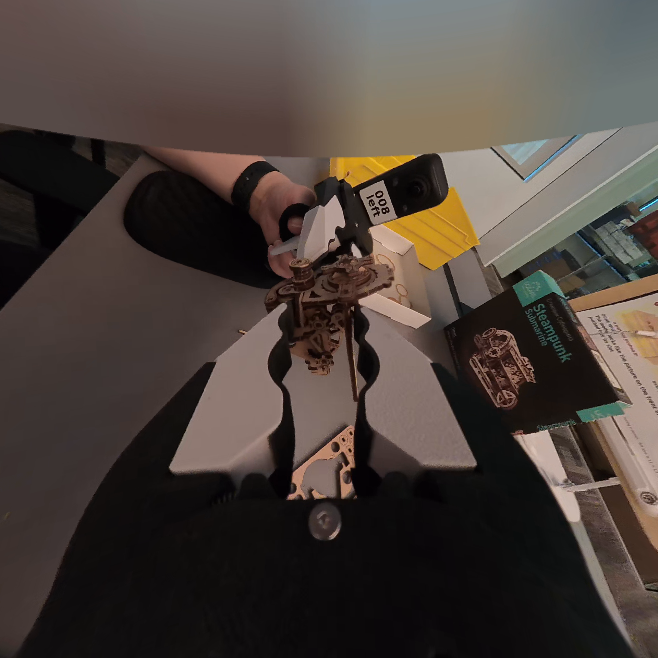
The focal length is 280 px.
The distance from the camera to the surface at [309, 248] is 18.2cm.
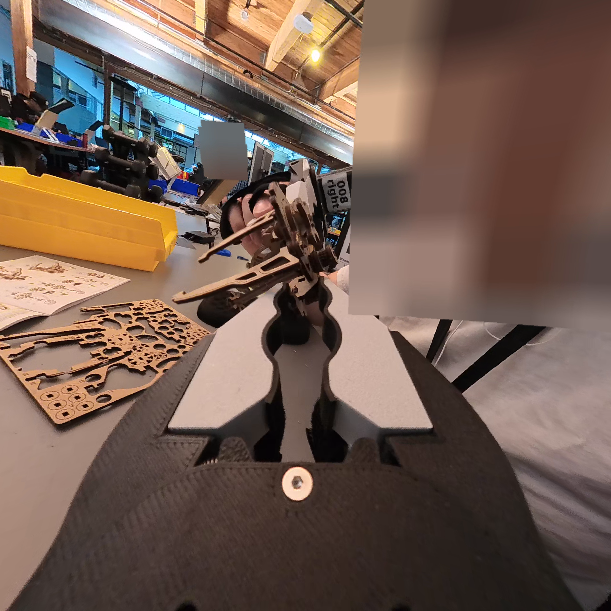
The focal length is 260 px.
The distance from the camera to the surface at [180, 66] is 477.7cm.
